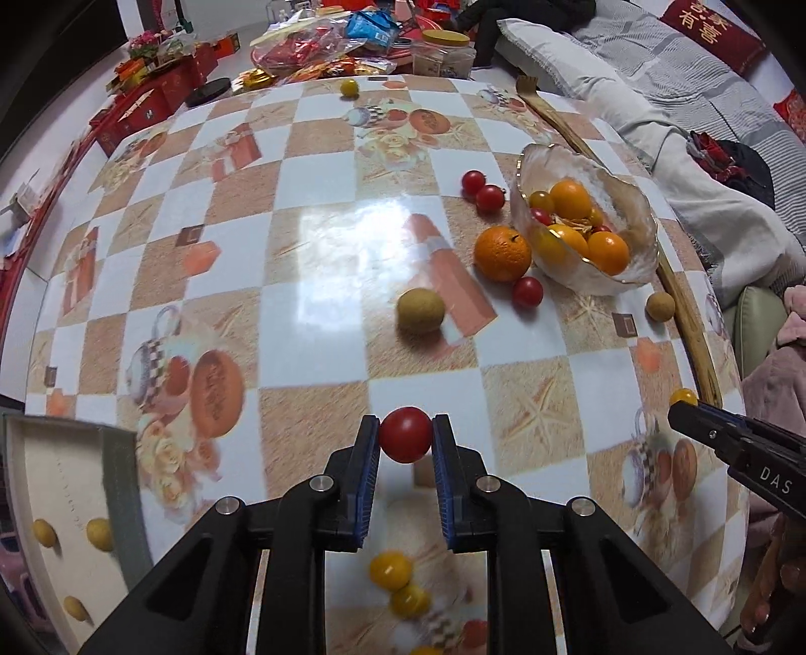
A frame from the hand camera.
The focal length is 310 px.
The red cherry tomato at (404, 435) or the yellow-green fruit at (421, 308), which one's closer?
the red cherry tomato
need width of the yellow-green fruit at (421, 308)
roughly 2.5 centimeters
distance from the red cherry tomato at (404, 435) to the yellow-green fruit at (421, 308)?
roughly 7.4 centimeters
